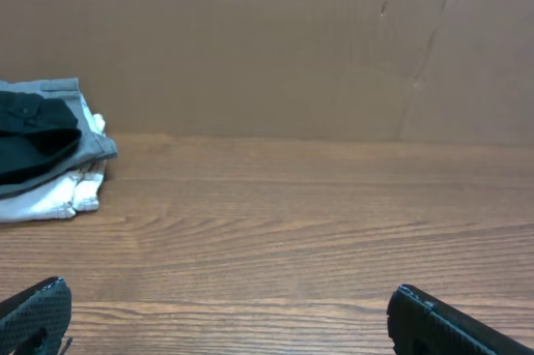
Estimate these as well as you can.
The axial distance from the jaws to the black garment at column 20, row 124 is 291 mm.
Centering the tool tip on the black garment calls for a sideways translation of 238 mm to the left.
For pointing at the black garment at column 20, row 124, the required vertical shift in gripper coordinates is down.
